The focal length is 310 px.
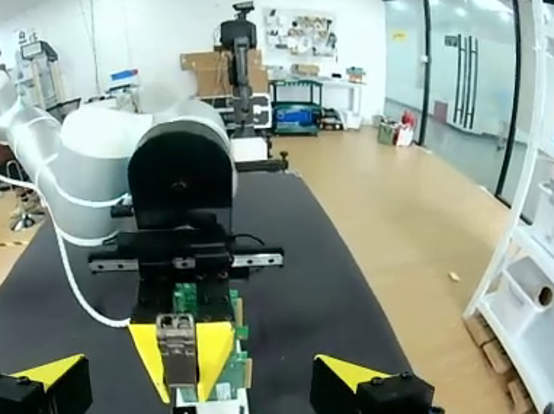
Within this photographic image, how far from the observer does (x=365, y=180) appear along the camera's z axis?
2.696 metres

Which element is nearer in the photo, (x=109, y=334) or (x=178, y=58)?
(x=109, y=334)

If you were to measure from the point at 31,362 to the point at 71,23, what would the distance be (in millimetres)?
4090

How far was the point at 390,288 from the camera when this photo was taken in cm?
151.0

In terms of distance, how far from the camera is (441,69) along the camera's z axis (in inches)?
131.00

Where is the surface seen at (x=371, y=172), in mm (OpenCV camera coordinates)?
(921, -353, 2879)

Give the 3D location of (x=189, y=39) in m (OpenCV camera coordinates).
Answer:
(-0.942, -2.104, 3.286)

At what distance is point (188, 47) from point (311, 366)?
3.846m

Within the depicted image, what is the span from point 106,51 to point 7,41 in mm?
1605

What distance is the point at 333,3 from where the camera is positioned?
3.582 meters

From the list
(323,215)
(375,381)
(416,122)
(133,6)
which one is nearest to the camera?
(375,381)

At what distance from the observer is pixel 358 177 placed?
2744mm

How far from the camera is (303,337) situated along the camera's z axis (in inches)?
14.92

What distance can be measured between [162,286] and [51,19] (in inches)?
171.68

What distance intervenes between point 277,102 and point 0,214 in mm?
3532

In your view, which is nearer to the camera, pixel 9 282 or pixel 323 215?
pixel 9 282

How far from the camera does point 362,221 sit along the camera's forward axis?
6.822 ft

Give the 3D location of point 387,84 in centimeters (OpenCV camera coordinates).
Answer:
(179.1, -193.0, 434.9)

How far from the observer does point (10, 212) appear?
2.219 meters

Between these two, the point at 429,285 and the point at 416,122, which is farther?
the point at 416,122

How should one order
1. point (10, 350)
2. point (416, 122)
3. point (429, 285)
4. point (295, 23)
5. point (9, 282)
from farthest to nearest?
point (416, 122) → point (295, 23) → point (429, 285) → point (9, 282) → point (10, 350)

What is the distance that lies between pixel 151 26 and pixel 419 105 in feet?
11.809

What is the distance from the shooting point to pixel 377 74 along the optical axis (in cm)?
421.8
